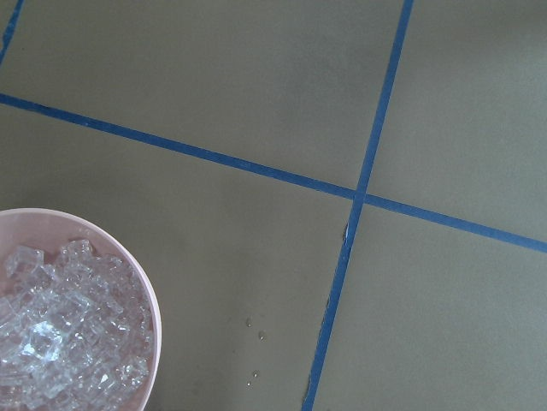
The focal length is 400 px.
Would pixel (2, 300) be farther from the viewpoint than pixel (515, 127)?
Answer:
No.
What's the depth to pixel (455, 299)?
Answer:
39.0 cm.
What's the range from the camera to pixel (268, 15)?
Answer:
42.8 cm.
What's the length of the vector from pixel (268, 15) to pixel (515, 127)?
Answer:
28.9 cm.
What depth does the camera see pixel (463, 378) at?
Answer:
38.0 cm.
